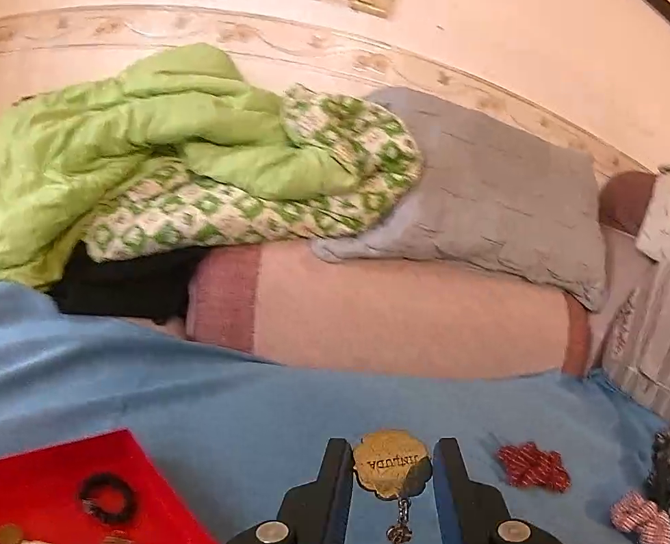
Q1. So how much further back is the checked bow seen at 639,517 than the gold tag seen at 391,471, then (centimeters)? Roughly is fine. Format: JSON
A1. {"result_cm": 22}

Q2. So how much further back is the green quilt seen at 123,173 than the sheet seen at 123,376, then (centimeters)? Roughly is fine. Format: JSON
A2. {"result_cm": 14}

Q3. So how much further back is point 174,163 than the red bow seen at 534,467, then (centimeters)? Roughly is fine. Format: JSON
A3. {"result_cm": 25}

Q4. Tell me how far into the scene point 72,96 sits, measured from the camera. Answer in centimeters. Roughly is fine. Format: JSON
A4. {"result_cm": 62}

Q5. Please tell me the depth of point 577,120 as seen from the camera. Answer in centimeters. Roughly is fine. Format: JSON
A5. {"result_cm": 97}

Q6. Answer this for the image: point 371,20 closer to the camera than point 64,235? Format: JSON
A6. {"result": false}

